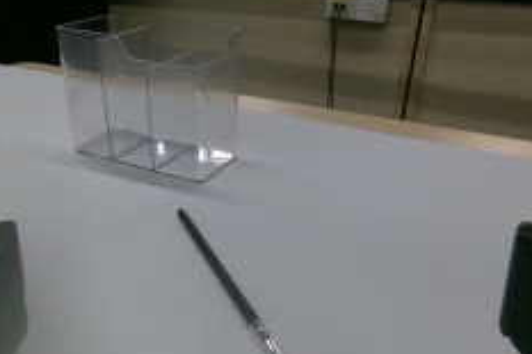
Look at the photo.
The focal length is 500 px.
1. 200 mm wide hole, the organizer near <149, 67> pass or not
Yes
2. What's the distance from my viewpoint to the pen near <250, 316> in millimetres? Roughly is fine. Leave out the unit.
234
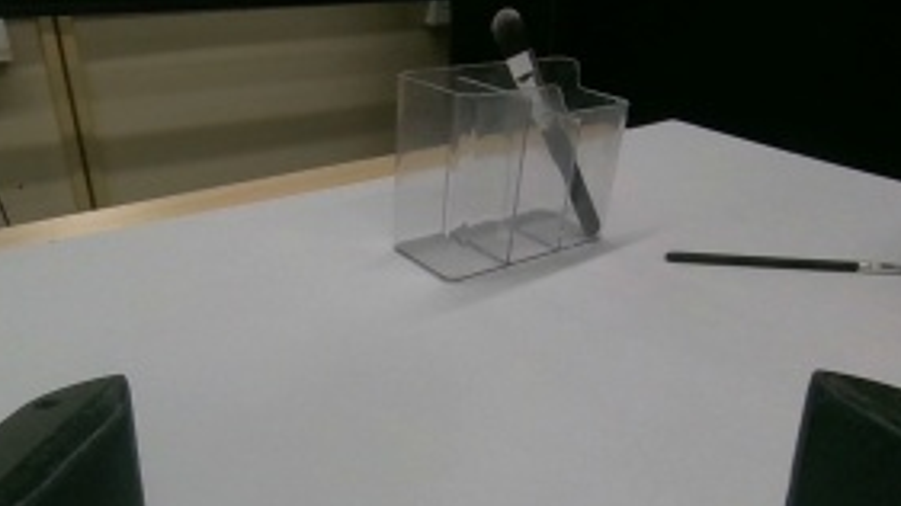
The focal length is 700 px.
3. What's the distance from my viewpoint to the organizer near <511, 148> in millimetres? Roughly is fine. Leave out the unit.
356
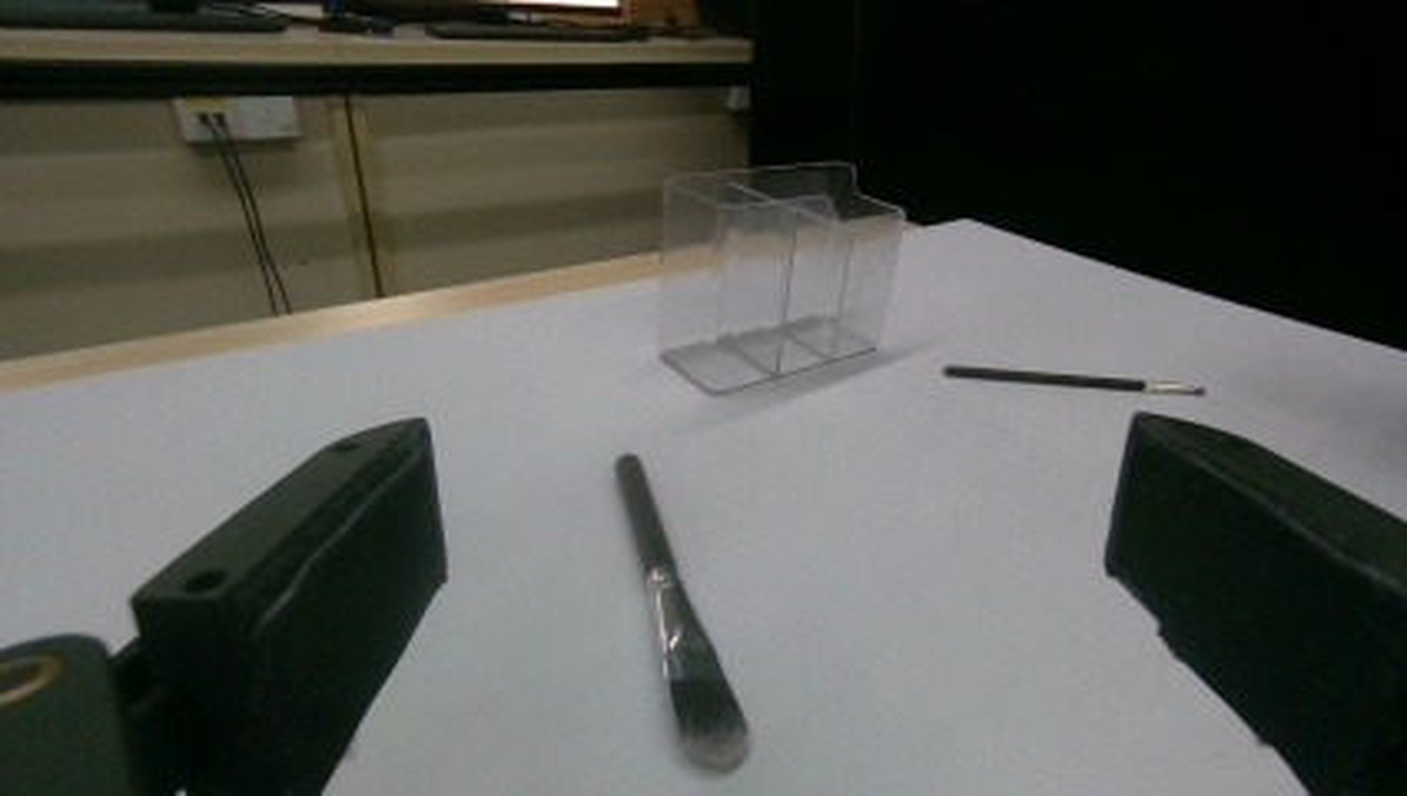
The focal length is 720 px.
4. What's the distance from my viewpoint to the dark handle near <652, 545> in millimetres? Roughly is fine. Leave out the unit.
260
